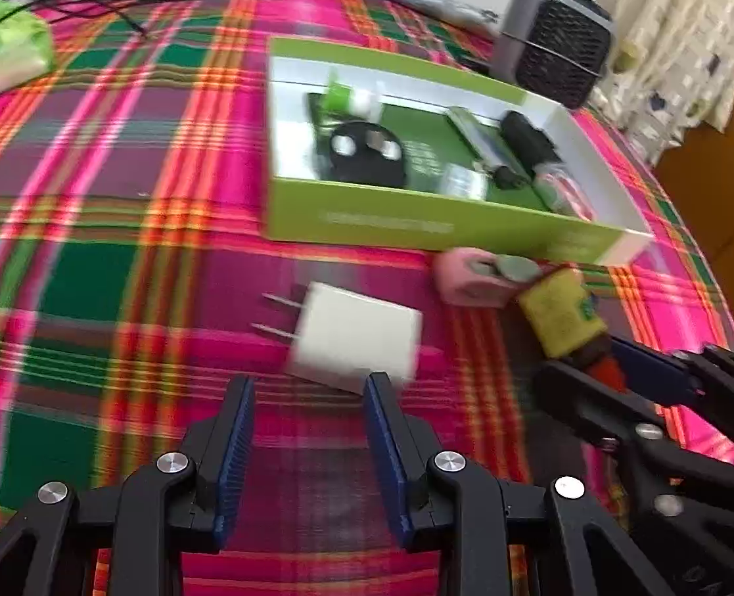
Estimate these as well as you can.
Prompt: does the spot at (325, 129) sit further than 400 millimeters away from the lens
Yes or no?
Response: no

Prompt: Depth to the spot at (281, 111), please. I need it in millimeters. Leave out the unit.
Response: 218

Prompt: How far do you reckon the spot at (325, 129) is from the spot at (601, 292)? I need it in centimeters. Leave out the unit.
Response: 19.2

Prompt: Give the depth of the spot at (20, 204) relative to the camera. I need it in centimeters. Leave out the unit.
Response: 13.6

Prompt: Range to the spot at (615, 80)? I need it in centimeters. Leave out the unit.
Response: 55.2

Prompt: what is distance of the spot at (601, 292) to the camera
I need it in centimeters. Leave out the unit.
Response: 21.9

